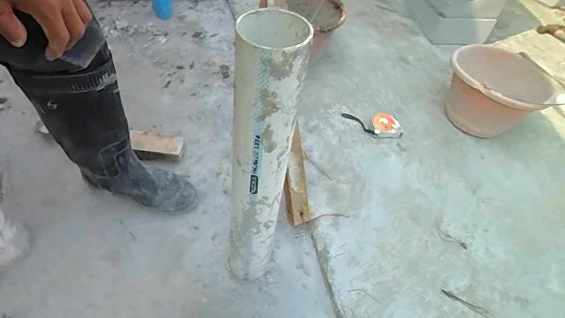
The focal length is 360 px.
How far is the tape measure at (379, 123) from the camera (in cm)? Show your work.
Edge pixels: (341, 114), (403, 134)
True size ≈ 17.1 cm
Size in pixels = sqrt((403 - 341)^2 + (134 - 114)^2) = 65 px
Distance from the camera = focal length * true size / size in pixels = 360 * 17.1 / 65 = 94.7 cm
